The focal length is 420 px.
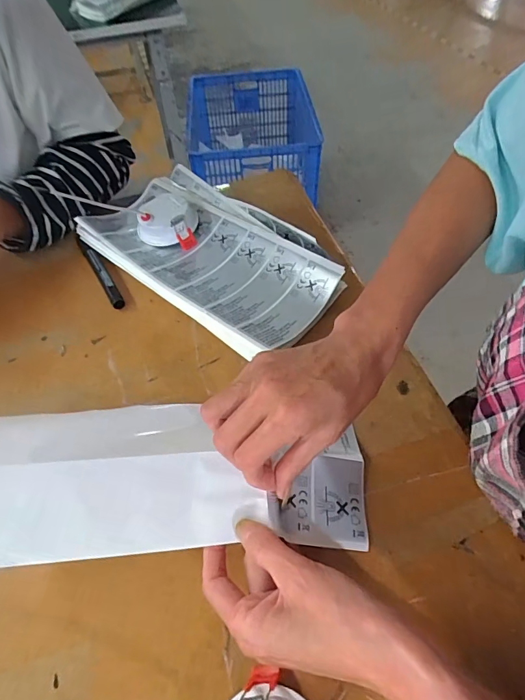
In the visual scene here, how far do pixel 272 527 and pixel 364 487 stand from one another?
3.47 inches

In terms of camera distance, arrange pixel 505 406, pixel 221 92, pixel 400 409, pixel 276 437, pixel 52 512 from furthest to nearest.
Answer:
pixel 221 92 → pixel 400 409 → pixel 52 512 → pixel 276 437 → pixel 505 406

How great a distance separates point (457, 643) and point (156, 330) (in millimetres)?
362

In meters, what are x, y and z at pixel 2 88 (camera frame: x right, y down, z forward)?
(-0.299, -0.300, 0.487)

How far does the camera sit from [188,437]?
32.7cm

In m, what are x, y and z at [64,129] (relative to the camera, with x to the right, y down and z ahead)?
(-0.252, -0.280, 0.538)

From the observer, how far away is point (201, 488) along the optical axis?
0.985 feet

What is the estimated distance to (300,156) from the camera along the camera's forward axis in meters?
1.55

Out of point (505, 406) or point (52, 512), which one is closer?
point (505, 406)

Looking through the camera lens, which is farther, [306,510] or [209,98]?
[209,98]

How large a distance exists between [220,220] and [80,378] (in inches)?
9.33

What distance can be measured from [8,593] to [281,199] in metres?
0.52

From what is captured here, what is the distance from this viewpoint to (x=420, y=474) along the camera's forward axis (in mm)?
336

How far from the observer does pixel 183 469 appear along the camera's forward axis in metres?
0.31

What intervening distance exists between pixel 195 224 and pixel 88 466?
31.3 cm

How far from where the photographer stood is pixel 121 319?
0.46 meters

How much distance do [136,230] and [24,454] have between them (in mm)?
298

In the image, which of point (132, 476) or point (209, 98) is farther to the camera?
point (209, 98)

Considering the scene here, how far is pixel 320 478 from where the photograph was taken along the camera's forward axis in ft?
1.06

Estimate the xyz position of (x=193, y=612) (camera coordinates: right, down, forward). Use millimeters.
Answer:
(-46, 177, 286)

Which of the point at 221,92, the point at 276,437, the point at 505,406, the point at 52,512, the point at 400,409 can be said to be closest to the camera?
the point at 505,406

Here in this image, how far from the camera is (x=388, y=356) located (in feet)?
0.96

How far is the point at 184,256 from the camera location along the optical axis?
1.589 feet
